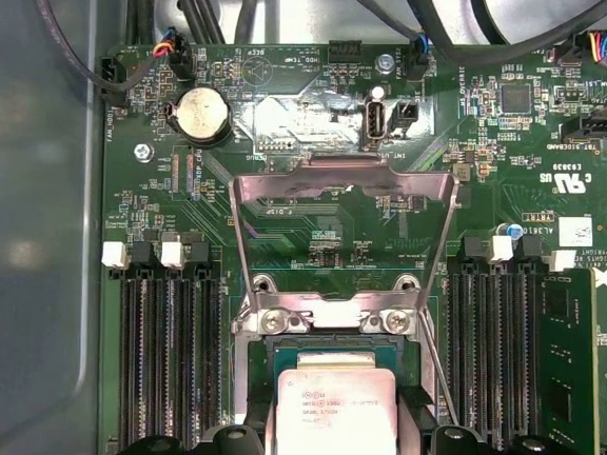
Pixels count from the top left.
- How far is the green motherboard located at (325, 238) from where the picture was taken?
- 163mm.
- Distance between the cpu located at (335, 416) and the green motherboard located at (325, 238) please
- 65mm.
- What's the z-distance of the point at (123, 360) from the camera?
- 159mm.
